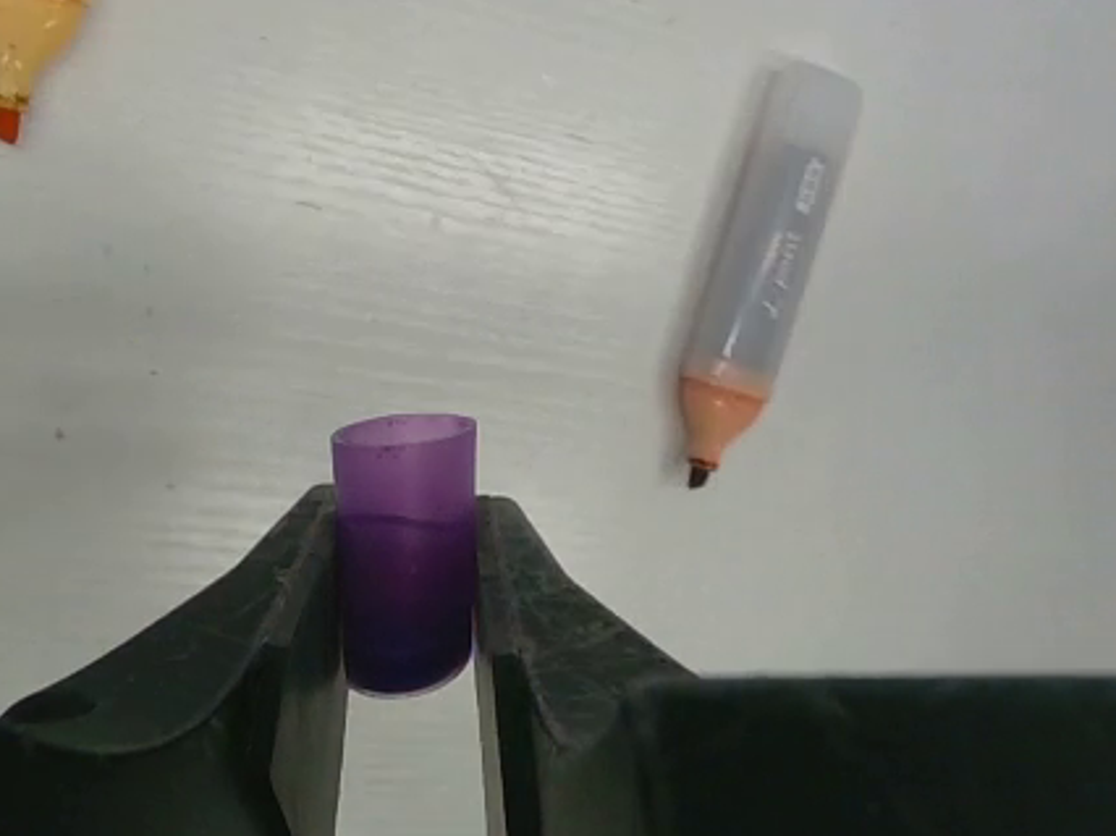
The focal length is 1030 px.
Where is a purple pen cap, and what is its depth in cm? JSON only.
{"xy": [404, 470], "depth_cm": 12.4}
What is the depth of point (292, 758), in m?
0.10
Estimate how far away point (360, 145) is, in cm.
20.6
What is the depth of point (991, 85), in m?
0.27
